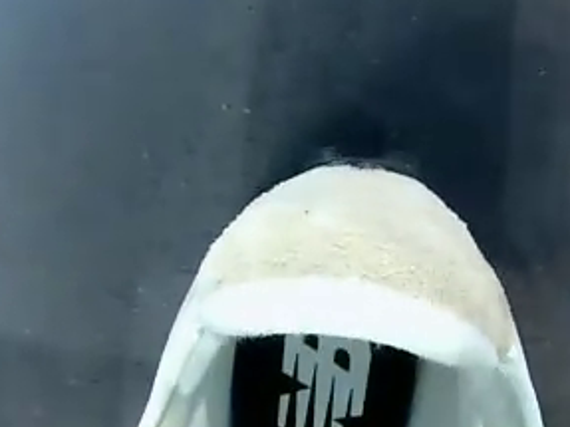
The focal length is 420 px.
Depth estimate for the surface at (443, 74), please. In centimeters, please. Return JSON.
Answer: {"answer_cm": 17.4}
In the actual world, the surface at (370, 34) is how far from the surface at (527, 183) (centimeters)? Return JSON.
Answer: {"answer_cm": 9.7}
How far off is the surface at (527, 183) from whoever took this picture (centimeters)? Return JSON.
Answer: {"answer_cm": 16.1}
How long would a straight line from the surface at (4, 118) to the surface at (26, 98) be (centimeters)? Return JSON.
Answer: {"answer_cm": 2.0}
